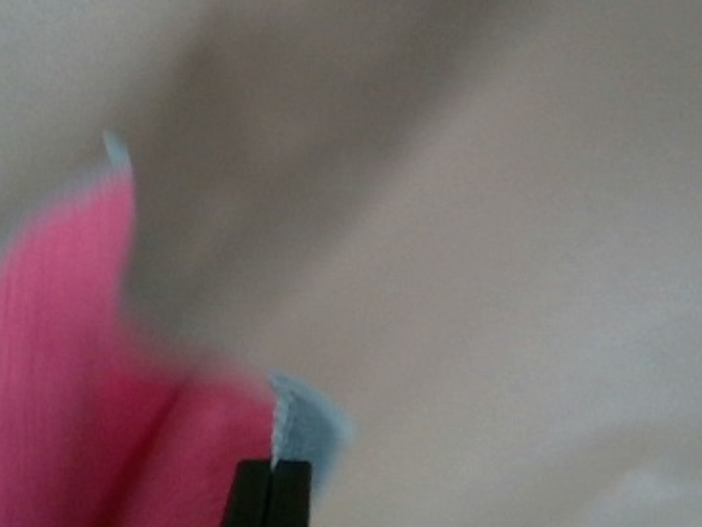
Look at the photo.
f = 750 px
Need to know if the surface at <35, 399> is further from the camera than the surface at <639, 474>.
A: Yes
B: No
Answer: B
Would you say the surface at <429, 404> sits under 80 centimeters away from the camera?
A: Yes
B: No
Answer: A
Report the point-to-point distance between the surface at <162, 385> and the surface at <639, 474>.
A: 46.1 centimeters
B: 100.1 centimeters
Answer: A
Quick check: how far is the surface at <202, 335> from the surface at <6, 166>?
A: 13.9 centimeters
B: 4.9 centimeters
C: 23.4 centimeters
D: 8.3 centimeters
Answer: A
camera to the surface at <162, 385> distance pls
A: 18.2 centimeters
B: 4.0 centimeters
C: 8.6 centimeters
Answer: A
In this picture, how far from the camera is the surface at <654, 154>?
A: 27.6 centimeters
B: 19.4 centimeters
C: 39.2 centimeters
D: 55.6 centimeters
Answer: C
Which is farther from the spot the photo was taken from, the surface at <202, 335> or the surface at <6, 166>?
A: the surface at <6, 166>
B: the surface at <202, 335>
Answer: B
